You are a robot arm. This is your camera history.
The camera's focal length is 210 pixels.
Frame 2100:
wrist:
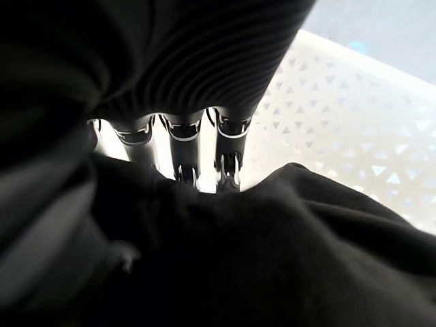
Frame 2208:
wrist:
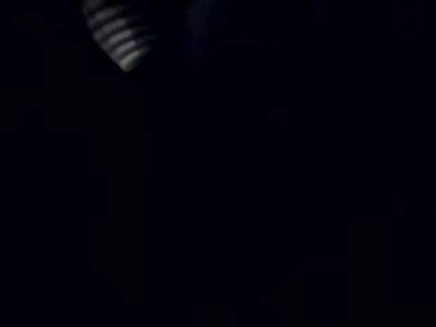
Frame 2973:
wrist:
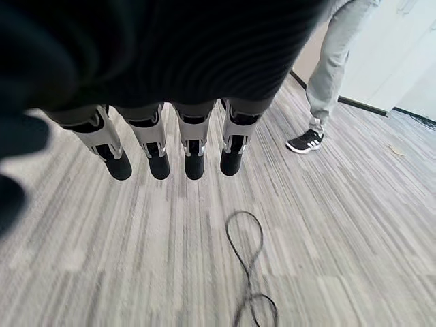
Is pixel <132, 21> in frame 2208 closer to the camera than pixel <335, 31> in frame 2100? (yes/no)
Yes
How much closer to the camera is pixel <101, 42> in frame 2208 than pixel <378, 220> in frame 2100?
0.8 in
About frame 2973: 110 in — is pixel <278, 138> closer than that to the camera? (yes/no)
Yes
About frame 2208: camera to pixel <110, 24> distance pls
Roughly 2.7 in
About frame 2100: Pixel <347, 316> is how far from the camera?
Roughly 2.4 in
